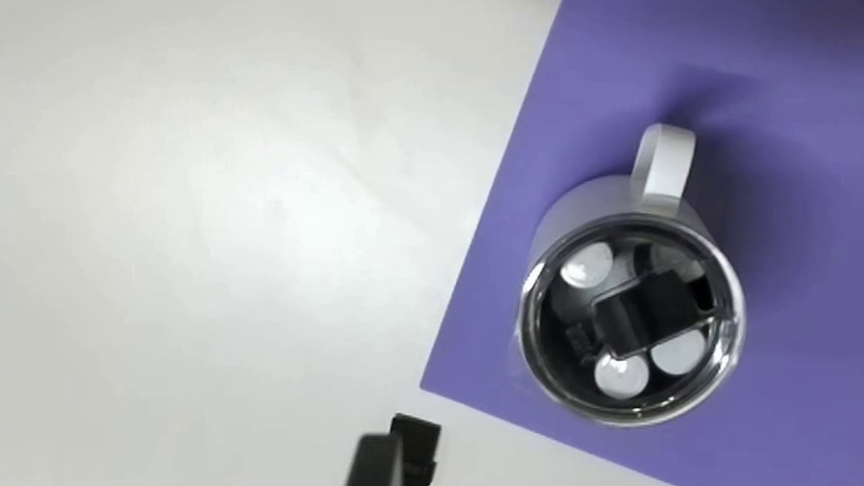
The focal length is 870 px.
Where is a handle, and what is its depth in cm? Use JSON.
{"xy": [667, 147], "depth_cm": 32.5}
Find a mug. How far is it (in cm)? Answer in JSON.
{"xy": [630, 304], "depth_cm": 33.4}
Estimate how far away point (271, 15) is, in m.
0.401
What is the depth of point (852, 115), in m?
0.388
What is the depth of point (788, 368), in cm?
43.4
